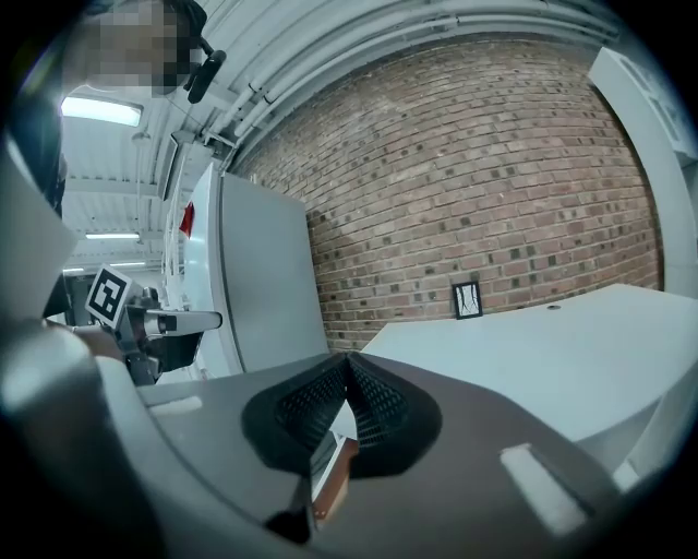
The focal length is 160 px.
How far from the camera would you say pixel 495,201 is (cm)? 53.3
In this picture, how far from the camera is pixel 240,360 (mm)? 480
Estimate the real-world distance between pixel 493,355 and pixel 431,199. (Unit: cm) 65.2
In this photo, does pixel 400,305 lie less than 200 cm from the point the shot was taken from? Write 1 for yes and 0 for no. 1
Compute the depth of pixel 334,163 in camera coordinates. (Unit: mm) 906
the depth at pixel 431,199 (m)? 0.670
